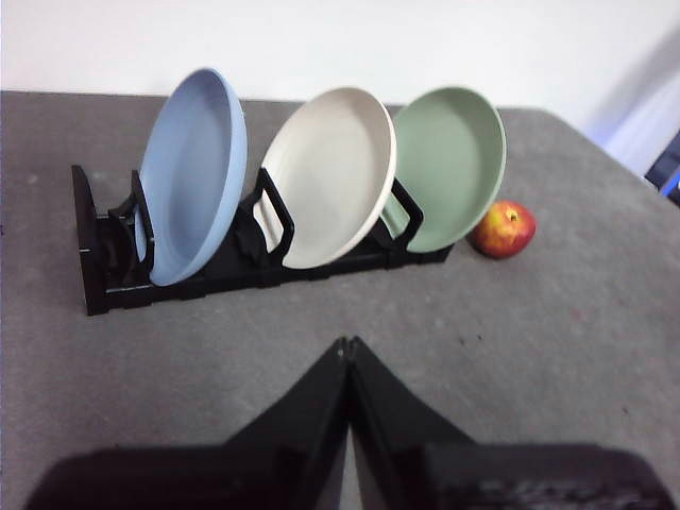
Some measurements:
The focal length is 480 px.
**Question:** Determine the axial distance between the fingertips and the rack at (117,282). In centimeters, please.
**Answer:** ~29.8 centimeters

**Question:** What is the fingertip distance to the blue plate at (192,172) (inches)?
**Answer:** ~15.6 inches

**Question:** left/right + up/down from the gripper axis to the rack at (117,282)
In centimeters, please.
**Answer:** left 21.0 centimeters; down 10.5 centimeters

